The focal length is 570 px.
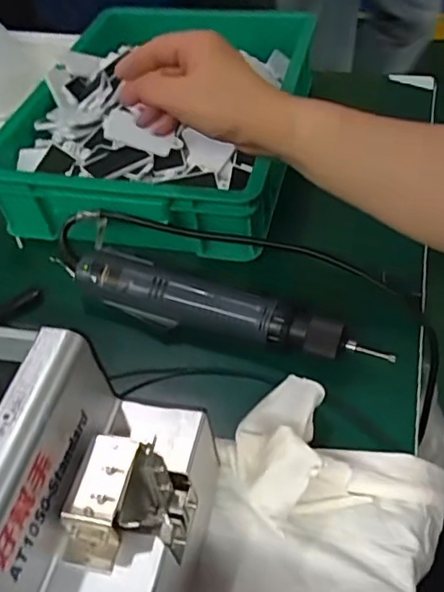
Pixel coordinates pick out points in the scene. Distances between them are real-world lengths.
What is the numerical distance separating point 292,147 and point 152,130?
0.128 metres

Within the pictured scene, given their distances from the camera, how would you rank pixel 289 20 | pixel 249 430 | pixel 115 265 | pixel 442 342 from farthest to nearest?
pixel 442 342
pixel 289 20
pixel 115 265
pixel 249 430

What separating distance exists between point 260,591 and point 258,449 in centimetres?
8.5

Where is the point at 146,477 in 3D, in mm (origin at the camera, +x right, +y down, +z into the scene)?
(-39, 95, 300)

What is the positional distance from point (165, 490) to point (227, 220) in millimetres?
245

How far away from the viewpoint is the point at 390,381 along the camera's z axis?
420 millimetres

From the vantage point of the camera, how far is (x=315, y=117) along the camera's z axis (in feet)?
1.282

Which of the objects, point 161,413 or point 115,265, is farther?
point 115,265

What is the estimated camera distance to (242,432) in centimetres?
38.1

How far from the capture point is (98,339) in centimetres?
48.9

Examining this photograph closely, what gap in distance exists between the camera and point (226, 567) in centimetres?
34.0

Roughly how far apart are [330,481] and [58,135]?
0.406m

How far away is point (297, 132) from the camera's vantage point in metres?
0.393

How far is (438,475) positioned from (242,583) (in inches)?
5.87

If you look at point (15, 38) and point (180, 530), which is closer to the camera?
point (180, 530)

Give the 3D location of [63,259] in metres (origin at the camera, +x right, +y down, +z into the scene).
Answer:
(-0.136, -0.031, 0.506)

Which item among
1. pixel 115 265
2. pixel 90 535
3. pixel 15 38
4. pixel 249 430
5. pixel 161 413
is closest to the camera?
pixel 90 535

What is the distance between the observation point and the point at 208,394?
44.4 centimetres

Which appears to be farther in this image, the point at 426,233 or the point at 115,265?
the point at 115,265

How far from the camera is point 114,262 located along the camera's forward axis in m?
0.488

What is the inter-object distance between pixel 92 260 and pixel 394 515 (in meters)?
0.308

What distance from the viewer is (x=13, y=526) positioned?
0.816 feet

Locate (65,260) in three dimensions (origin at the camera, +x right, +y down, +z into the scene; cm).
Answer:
(-13.4, -3.0, 50.3)
